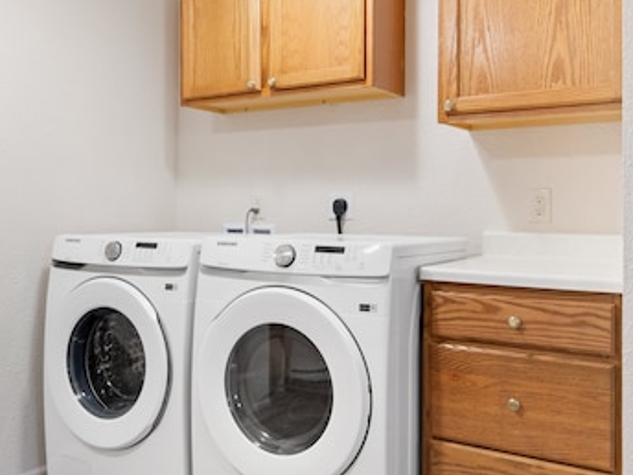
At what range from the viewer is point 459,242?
237 centimetres

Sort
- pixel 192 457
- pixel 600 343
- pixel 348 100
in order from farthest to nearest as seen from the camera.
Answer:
1. pixel 348 100
2. pixel 192 457
3. pixel 600 343

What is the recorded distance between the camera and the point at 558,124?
2.42m

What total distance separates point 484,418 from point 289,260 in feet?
2.21

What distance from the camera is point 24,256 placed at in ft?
8.32

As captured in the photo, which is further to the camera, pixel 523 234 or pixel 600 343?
pixel 523 234

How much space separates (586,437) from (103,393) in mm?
1560

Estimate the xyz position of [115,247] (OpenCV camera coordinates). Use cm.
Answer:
(-68, 3, 235)

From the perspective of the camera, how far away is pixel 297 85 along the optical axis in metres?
2.58

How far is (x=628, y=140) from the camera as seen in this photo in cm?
161

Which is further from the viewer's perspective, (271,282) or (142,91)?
(142,91)

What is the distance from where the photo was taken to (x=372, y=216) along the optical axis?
9.17ft

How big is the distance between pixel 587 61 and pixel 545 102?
0.52ft

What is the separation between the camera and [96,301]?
2.36 metres

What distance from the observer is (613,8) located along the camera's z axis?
6.77 feet

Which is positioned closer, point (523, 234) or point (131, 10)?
point (523, 234)

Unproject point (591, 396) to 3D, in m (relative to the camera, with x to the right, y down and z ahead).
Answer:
(0.67, 0.39, 1.82)

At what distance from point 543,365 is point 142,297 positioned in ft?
4.01

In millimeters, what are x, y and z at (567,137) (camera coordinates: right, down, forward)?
(832, -336, 2433)

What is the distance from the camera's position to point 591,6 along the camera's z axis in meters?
2.10

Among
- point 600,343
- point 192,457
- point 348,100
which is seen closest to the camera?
point 600,343

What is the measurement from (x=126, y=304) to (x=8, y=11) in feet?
3.75

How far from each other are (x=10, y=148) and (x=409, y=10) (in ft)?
5.11
